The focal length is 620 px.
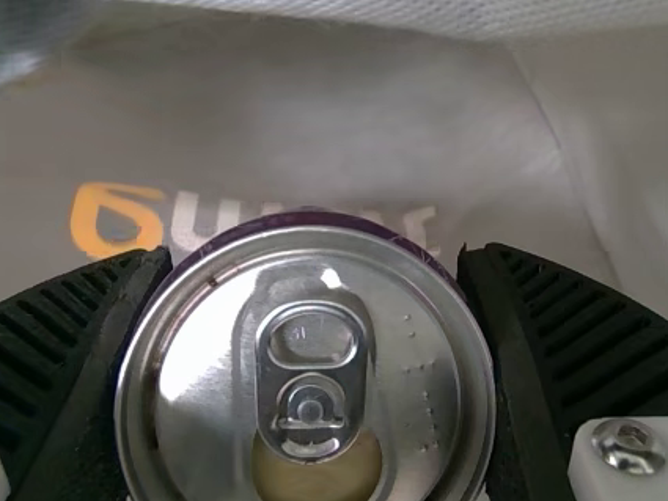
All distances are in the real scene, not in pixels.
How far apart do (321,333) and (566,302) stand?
0.039m

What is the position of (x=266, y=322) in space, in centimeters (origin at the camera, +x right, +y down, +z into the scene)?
(-1.0, 1.0, 9.2)

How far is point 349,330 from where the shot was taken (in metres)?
0.091

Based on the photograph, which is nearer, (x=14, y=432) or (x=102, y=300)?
(x=14, y=432)

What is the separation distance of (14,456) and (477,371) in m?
0.062

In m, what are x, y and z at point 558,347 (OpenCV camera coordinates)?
(0.032, 0.014, 0.088)

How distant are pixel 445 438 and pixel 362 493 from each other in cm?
1.5

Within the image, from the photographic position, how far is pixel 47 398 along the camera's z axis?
8.1 cm

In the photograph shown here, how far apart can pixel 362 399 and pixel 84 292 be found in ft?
0.160

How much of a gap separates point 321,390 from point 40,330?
4.2 centimetres

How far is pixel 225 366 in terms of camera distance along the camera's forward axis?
9.2cm

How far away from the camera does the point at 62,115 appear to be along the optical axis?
0.968 ft

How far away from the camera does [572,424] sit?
0.073 metres

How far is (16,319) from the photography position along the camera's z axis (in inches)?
3.66

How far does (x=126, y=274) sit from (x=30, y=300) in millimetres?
15

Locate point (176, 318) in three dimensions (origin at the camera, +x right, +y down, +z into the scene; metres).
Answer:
(-0.023, 0.010, 0.093)

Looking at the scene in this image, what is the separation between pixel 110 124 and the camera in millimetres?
297

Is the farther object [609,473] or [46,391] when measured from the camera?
[46,391]

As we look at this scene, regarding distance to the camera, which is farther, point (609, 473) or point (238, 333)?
point (238, 333)

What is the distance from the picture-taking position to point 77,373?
8.5cm

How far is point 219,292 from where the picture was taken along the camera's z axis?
9.3cm
